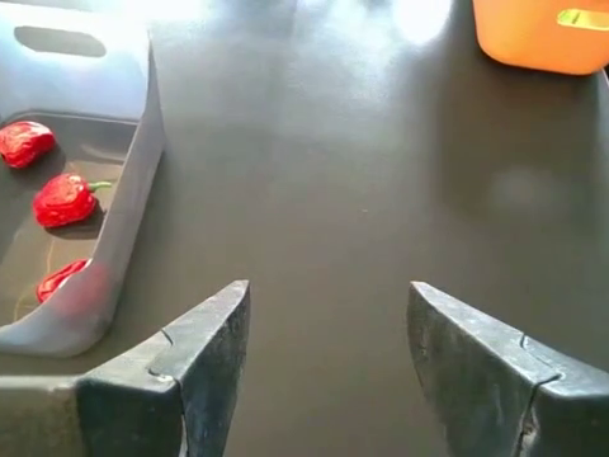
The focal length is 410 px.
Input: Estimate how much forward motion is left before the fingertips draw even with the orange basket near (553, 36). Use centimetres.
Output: 27.7 centimetres in the pointing direction.
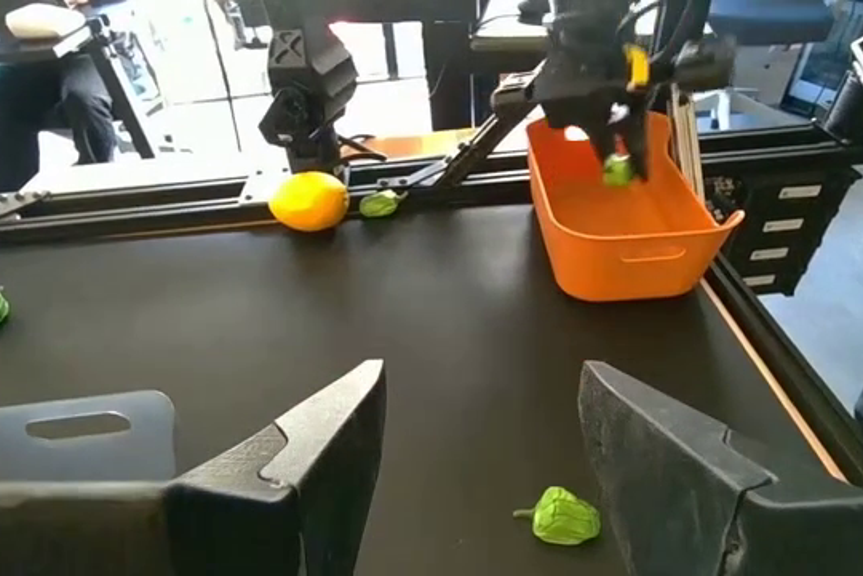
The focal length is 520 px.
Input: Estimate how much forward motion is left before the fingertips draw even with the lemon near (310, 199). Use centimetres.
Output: 40.3 centimetres in the pointing direction.
